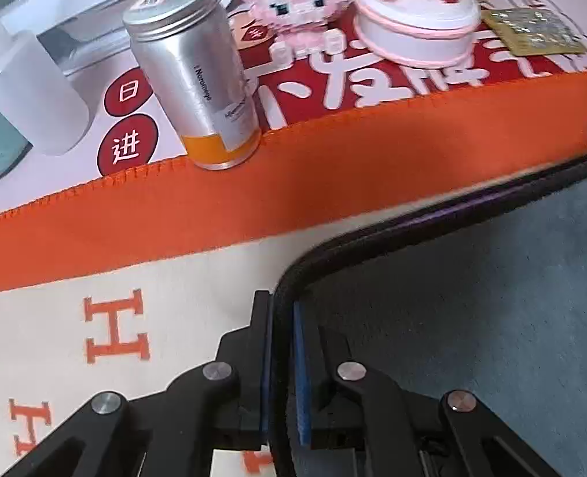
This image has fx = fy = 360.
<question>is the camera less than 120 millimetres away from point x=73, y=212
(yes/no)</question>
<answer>no</answer>
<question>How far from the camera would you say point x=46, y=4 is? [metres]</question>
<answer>0.202 metres</answer>
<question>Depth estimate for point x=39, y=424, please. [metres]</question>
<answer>0.171 metres</answer>
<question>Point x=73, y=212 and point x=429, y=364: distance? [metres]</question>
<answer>0.253 metres</answer>
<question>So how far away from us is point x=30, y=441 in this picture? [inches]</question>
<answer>6.5 inches</answer>
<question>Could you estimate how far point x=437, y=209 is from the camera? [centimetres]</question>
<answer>18.3 centimetres</answer>
